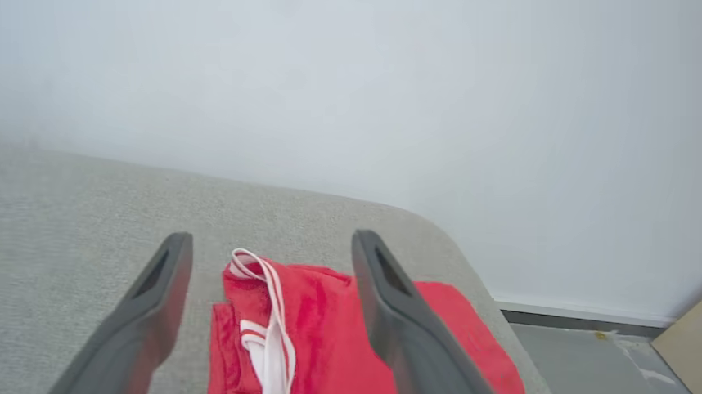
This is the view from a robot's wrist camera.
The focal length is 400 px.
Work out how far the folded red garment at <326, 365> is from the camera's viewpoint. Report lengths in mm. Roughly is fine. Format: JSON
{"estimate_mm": 228}
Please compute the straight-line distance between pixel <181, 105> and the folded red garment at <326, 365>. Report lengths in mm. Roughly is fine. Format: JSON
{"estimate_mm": 425}
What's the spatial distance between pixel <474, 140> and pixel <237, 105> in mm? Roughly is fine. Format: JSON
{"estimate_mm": 353}
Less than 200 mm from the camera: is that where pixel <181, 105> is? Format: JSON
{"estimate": false}
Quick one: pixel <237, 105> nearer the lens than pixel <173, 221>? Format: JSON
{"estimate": false}
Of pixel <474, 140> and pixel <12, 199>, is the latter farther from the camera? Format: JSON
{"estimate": false}
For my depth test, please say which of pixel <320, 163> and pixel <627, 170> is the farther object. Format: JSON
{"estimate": "pixel <627, 170>"}
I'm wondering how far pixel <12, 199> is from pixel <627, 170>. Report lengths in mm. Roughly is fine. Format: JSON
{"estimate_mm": 855}
